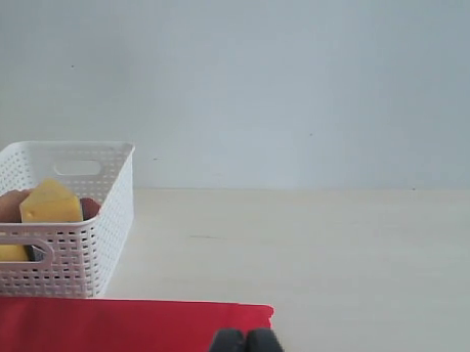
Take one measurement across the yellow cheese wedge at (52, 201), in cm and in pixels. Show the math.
Real span ≈ 5.0 cm
Opposite edges: (23, 201), (79, 201)
Span in pixels = 79 - 23 = 56 px
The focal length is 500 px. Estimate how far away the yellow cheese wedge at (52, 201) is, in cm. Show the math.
Distance from the camera = focal length · real span / span in pixels = 500 · 5.0 / 56 = 44.6 cm
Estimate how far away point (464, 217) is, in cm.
63.1
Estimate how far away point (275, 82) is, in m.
0.635
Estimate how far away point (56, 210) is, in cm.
46.6
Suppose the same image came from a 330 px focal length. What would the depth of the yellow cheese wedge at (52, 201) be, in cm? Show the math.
Distance from the camera = focal length · real span / span in pixels = 330 · 5.0 / 56 = 29.5 cm
